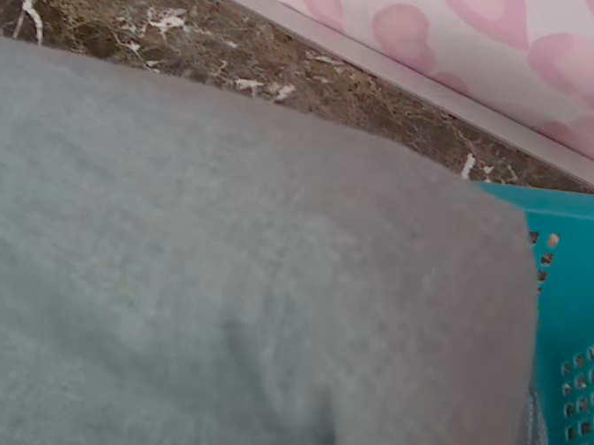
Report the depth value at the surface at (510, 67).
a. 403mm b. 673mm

a

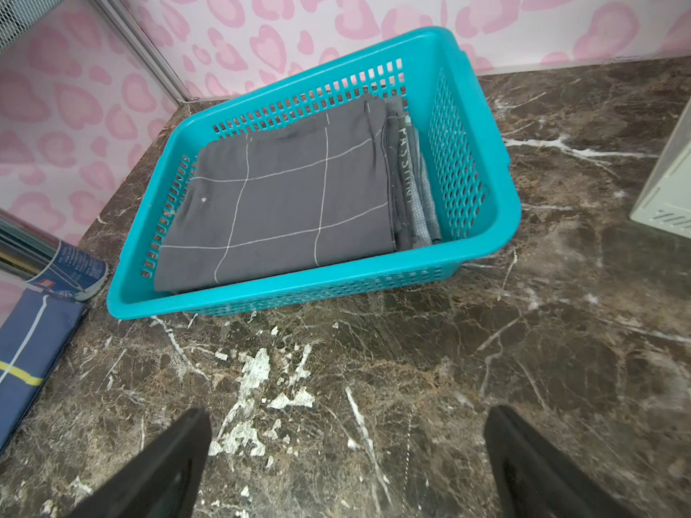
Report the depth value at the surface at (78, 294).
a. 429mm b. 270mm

a

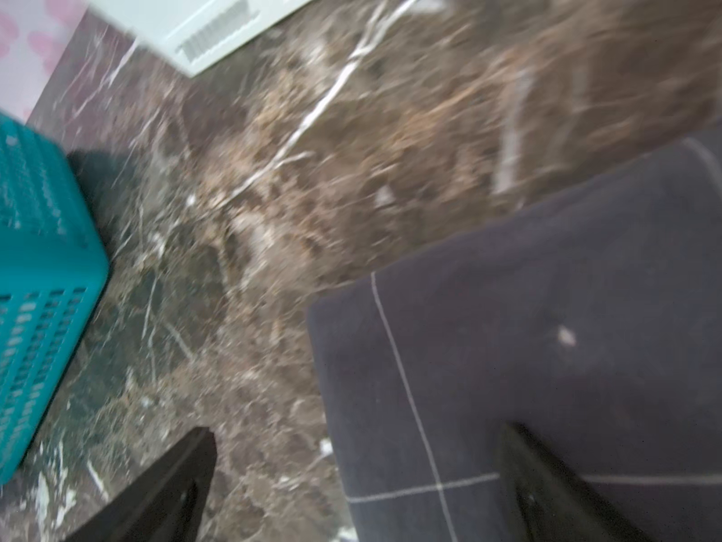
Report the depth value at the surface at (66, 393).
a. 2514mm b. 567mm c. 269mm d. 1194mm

c

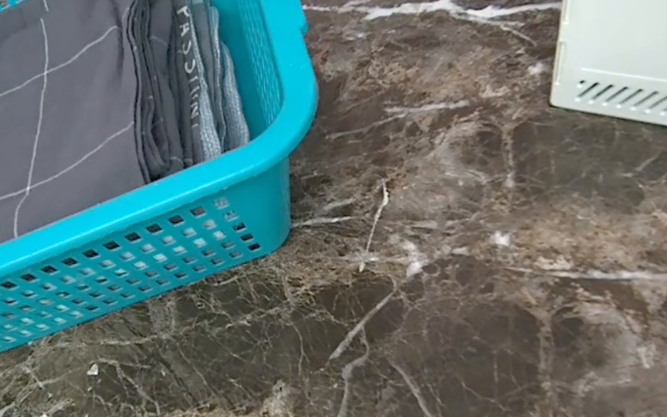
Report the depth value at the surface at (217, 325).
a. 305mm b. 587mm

a

